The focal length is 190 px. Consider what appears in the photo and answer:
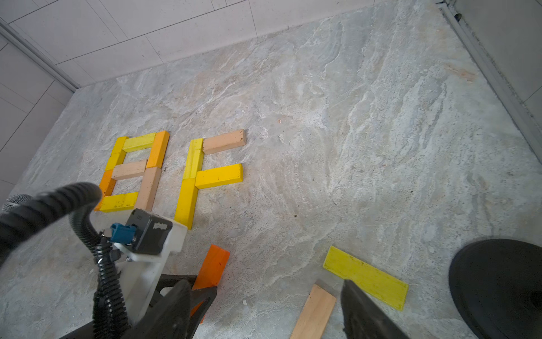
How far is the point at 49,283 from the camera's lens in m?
0.36

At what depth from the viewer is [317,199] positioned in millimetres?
296

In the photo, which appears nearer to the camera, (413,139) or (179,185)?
(413,139)

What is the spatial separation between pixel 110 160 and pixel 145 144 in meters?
0.09

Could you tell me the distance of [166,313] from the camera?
73 millimetres

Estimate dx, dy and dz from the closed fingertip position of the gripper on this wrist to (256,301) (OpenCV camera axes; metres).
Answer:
(-0.010, 0.105, 0.164)

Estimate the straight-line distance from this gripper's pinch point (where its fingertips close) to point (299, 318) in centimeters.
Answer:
18.0

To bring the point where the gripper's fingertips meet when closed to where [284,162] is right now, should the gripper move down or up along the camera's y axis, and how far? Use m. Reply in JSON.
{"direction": "up", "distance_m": 0.080}

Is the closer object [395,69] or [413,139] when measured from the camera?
[413,139]

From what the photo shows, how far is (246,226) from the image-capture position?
308 millimetres

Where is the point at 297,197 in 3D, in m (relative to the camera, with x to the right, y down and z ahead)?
(0.056, 0.026, 0.305)

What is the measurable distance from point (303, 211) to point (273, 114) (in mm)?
205

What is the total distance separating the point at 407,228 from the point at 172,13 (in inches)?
27.66

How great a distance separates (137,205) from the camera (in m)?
0.37

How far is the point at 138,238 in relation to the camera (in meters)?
0.17

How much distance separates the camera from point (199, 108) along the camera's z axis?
0.47 metres

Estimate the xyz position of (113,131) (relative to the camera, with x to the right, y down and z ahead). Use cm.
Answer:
(-41.0, -12.6, 52.2)

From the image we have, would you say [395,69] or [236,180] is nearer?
[236,180]

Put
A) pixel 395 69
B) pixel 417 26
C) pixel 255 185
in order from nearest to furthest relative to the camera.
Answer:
1. pixel 255 185
2. pixel 395 69
3. pixel 417 26

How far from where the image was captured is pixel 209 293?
257 mm

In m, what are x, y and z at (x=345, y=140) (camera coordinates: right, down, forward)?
(0.144, -0.064, 0.329)

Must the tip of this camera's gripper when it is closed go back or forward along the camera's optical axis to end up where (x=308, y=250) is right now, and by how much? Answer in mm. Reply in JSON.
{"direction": "forward", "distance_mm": 173}

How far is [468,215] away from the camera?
0.24 metres

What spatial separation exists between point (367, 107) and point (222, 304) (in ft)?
1.28

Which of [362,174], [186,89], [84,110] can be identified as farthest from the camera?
[84,110]

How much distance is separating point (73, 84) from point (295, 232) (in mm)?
938

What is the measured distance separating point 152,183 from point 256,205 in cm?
22.4
